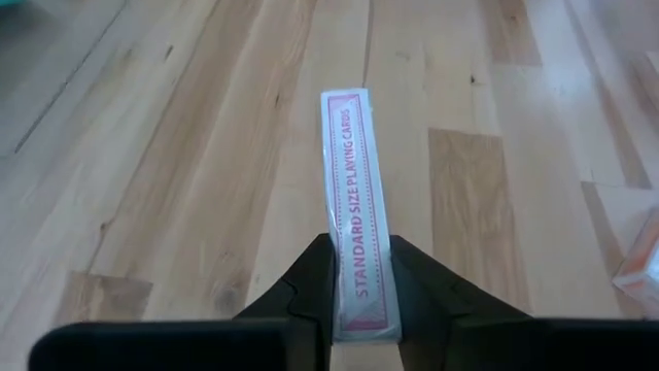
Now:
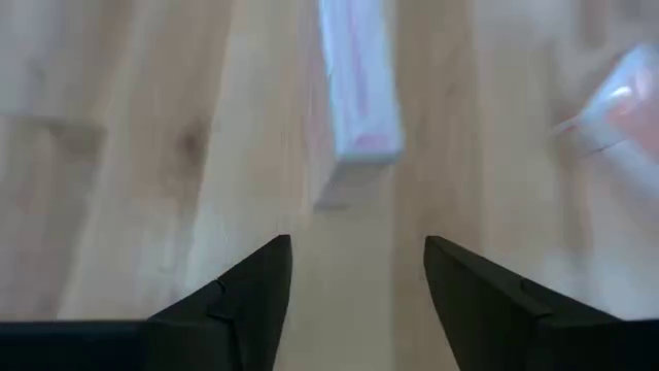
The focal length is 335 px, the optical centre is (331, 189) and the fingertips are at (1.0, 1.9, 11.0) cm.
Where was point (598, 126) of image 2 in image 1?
[657, 290]
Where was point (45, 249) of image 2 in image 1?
out of view
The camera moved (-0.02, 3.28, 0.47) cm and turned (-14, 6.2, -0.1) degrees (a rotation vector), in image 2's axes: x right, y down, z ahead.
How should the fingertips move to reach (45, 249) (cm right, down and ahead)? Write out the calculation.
Same point in image 1: out of view, so can't triangulate
Depth by eye ≈ 12.9 cm
Right of the camera ≈ -11.2 cm
Down from the camera ≈ 2.4 cm
From the fingertips = (right, down, depth) − fingertips = (-11.2, 2.4, 12.9) − (1.0, 1.9, 11.0) = (-12.2, 0.5, 1.9) cm
Would the fingertips close on that exact spot? no
